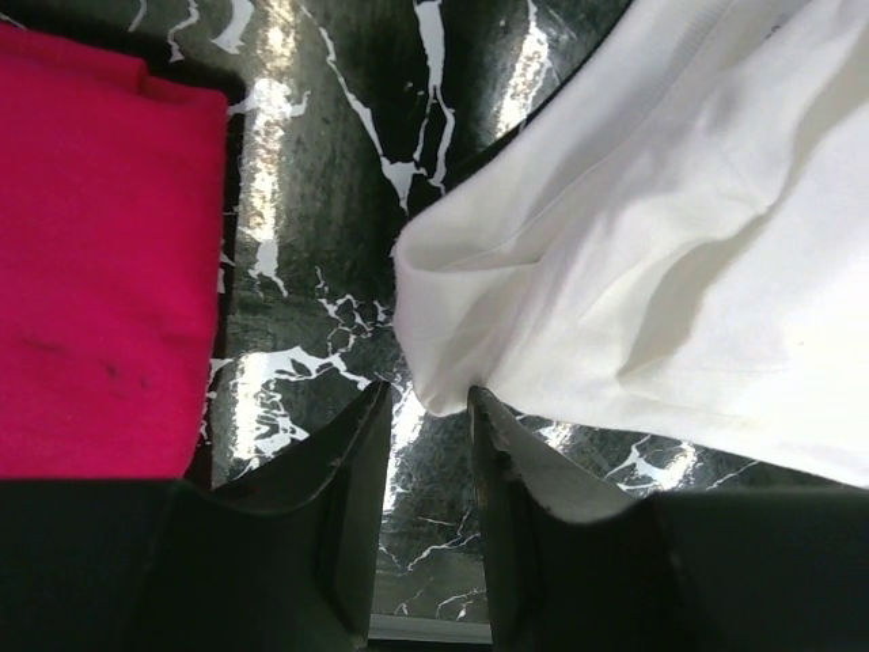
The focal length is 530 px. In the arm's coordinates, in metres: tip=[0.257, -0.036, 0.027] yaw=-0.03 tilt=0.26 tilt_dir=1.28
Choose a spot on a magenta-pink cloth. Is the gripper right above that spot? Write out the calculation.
Magenta-pink cloth: pixel (113, 150)
Going straight down, the gripper lands at: (428, 386)
Offset right in the picture ≈ -0.064 m
Offset up in the picture ≈ 0.070 m
Picture right, in the arm's axes = (cos(yaw), sin(yaw)) = (cos(-0.03), sin(-0.03)) = (1.000, -0.030)
Picture up, in the arm's axes = (-sin(yaw), cos(yaw)) = (0.030, 1.000)
Move = offset right × picture right + offset up × picture up = -0.064 × (1.000, -0.030) + 0.070 × (0.030, 1.000) = (-0.062, 0.072) m
Goal = tip + move = (0.257, -0.036) + (-0.062, 0.072) = (0.195, 0.036) m
Distance to move = √((-0.062)² + 0.072²) = 0.095 m
Lined up (within 0.02 m)? 0.095 ≥ 0.02, so no
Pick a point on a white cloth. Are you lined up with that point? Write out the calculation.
White cloth: pixel (653, 265)
Going straight down, the gripper lands at: (428, 386)
Offset right in the picture ≈ 0.058 m
Offset up in the picture ≈ 0.038 m
Picture right, in the arm's axes = (cos(yaw), sin(yaw)) = (cos(-0.03), sin(-0.03)) = (1.000, -0.030)
Picture up, in the arm's axes = (-sin(yaw), cos(yaw)) = (0.030, 1.000)
Move = offset right × picture right + offset up × picture up = 0.058 × (1.000, -0.030) + 0.038 × (0.030, 1.000) = (0.059, 0.036) m
Goal = tip + move = (0.257, -0.036) + (0.059, 0.036) = (0.316, 0.000) m
Distance to move = √(0.059² + 0.036²) = 0.069 m
Lined up (within 0.02 m)? 0.069 ≥ 0.02, so no
